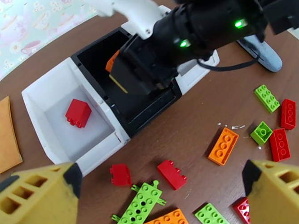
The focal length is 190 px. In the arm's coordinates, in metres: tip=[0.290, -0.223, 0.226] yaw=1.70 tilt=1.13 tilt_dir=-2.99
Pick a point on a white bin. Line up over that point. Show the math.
White bin: pixel (48, 102)
Where the gripper would land: (162, 197)
Offset right in the picture ~ -0.230 m
Offset up in the picture ~ 0.156 m
Picture right, in the arm's axes = (cos(yaw), sin(yaw)) = (cos(1.70), sin(1.70)) = (-0.129, 0.992)
Picture up, in the arm's axes = (-sin(yaw), cos(yaw)) = (-0.992, -0.129)
Move = offset right * picture right + offset up * picture up = -0.230 * (-0.129, 0.992) + 0.156 * (-0.992, -0.129) = (-0.125, -0.248) m
Goal = tip + move = (0.290, -0.223) + (-0.125, -0.248) = (0.165, -0.471) m
Distance to move = sqrt((-0.125)**2 + (-0.248)**2) = 0.278 m
Lined up before the move (within 0.02 m)? 0.278 >= 0.02, so no
